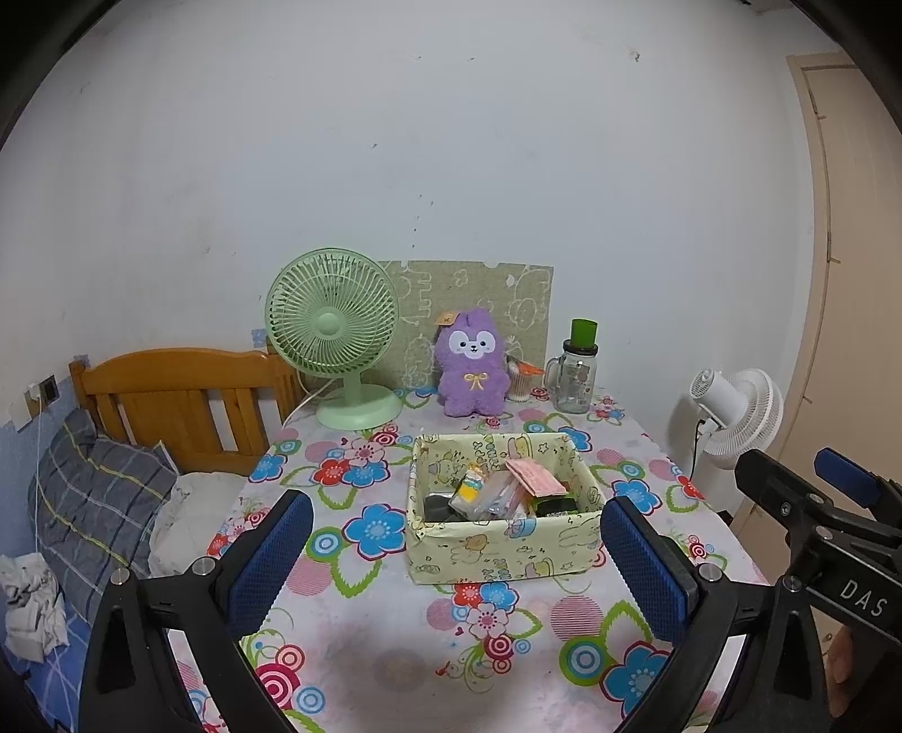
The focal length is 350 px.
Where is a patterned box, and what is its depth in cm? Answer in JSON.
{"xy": [499, 511], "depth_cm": 32.6}
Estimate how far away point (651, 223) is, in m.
0.66
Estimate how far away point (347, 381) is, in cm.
63.9
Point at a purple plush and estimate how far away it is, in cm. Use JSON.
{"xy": [472, 364], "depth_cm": 65.4}
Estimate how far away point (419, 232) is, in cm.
65.1
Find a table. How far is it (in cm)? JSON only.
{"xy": [395, 666], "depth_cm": 23.8}
